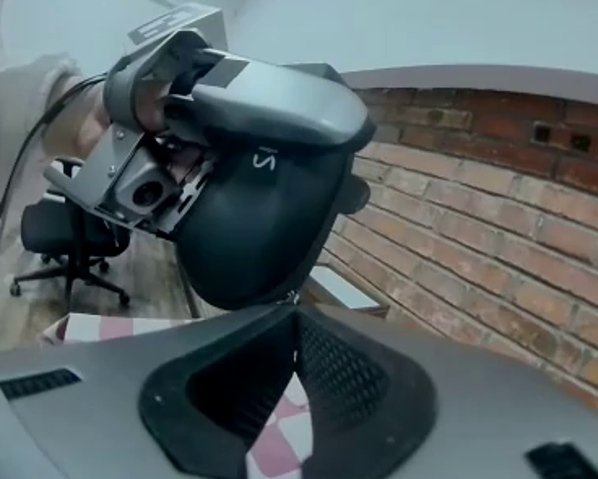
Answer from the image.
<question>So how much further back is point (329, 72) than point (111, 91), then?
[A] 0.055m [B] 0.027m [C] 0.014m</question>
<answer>B</answer>
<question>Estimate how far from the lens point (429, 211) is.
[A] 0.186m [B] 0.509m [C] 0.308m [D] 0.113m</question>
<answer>B</answer>
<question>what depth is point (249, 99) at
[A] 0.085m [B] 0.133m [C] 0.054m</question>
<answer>A</answer>
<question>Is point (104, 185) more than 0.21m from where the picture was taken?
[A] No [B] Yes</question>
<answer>A</answer>
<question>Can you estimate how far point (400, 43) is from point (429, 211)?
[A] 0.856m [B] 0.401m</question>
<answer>B</answer>
